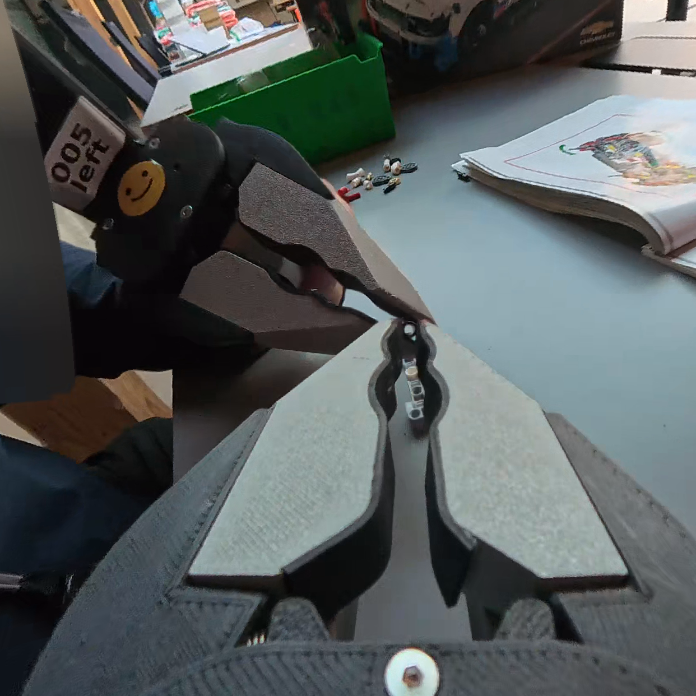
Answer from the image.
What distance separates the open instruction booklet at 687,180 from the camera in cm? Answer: Approx. 28.4 centimetres.
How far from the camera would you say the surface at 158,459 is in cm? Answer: Approx. 46.7 centimetres.
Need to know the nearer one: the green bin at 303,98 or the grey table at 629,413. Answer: The grey table.
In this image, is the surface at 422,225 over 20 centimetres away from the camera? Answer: Yes.
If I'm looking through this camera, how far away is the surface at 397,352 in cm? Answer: Approx. 12.3 centimetres.
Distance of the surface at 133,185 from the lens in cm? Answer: Approx. 21.4 centimetres.
